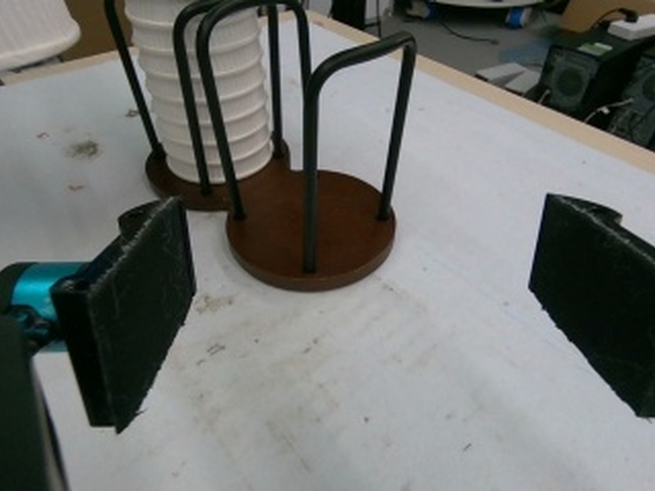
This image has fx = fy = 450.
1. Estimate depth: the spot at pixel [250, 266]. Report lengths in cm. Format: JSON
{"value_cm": 25.7}
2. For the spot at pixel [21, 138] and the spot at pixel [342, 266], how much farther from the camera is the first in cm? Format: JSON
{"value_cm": 12.6}
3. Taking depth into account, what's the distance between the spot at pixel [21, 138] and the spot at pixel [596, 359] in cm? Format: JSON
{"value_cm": 44.6}
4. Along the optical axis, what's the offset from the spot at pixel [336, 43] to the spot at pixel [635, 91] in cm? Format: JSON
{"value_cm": 88.9}
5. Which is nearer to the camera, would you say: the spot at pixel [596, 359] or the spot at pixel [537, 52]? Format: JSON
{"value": "spot at pixel [596, 359]"}
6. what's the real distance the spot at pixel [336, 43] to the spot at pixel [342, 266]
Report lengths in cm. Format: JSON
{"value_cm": 38.9}
